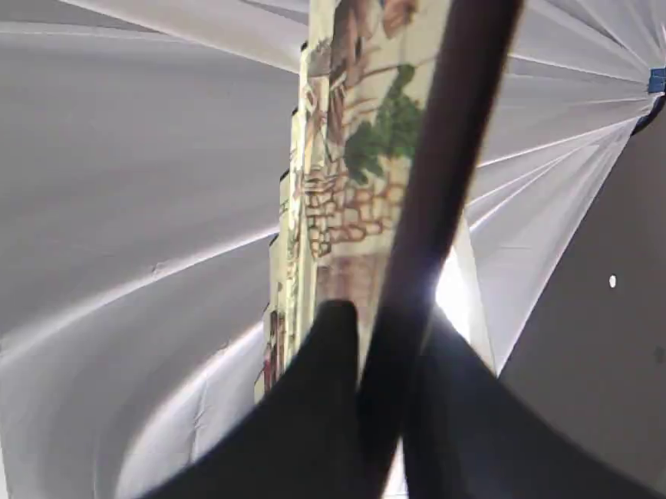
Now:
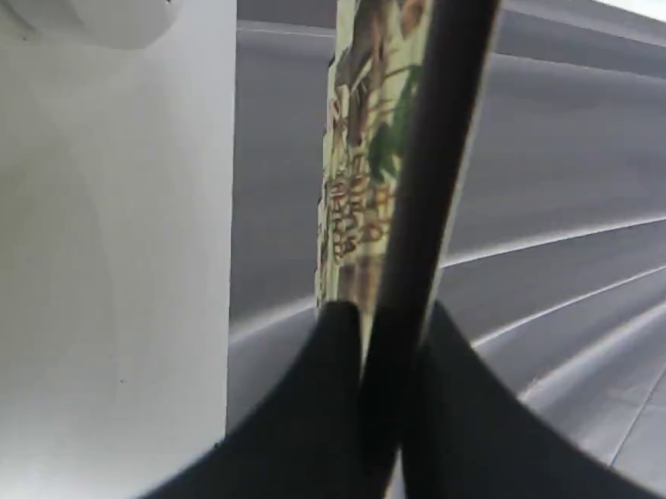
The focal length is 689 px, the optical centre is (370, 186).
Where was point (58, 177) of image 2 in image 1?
out of view
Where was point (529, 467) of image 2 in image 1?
on the gripper
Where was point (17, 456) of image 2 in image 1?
out of view
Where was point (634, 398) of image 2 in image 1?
hidden
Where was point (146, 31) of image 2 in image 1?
out of view
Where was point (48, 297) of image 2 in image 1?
out of view
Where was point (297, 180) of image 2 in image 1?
[68, 181]
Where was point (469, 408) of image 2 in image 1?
on the gripper
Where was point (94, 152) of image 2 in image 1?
out of view
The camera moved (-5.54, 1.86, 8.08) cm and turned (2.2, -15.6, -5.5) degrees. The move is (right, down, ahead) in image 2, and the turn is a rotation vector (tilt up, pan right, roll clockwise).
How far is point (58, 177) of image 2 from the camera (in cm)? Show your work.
In image 1: out of view, so can't triangulate
Depth by eye ≈ 32.9 cm
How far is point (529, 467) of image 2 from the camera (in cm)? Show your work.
In image 1: it moves with the camera, so can't triangulate
Depth by eye ≈ 6.8 cm
